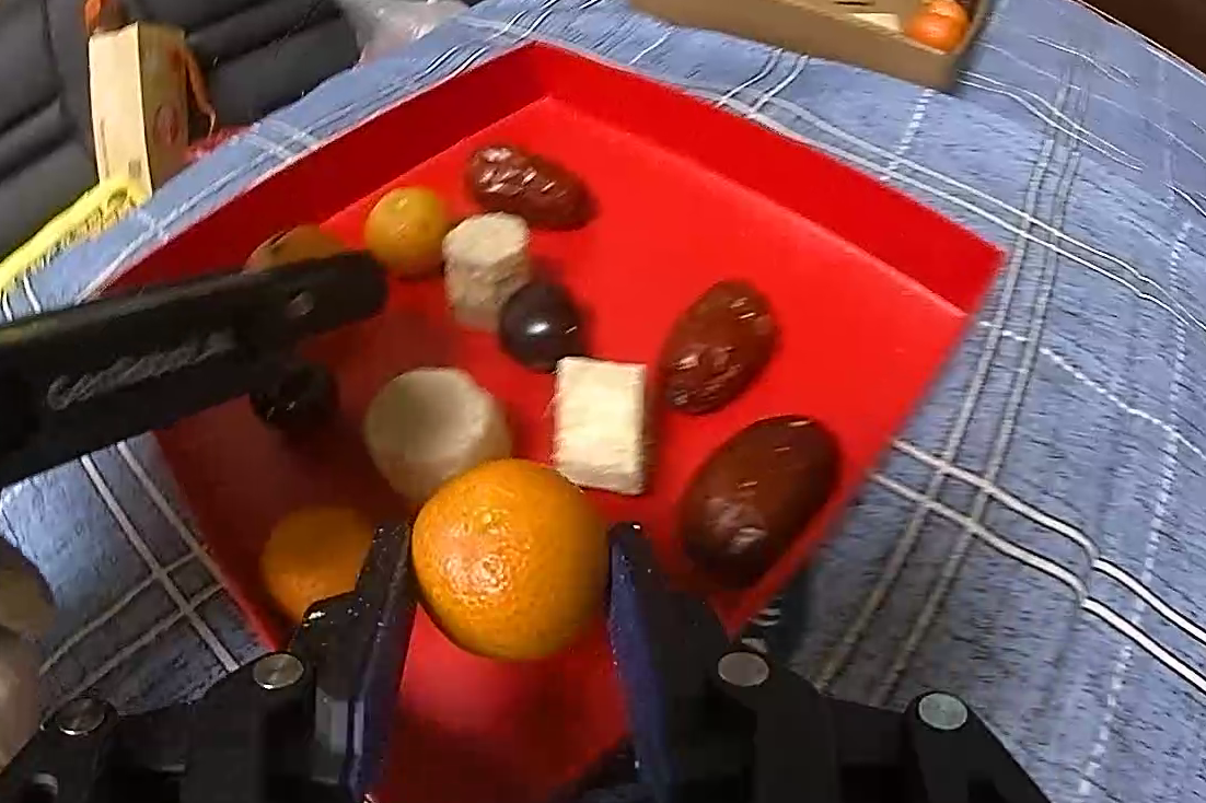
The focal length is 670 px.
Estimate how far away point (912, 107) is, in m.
0.28
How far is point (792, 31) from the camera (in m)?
0.31
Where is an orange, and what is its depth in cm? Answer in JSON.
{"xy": [509, 544], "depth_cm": 10.5}
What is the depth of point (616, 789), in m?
0.13
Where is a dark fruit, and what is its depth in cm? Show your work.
Pixel: (540, 322)
Edge pixels: (503, 346), (577, 308)
Size in the image = √((577 − 503)² + (346 − 308)²) = 83 px
Physical size ≈ 2.5 cm
Distance from the camera = focal length × physical size / size in the image = 670 × 2.5 / 83 = 20.2 cm
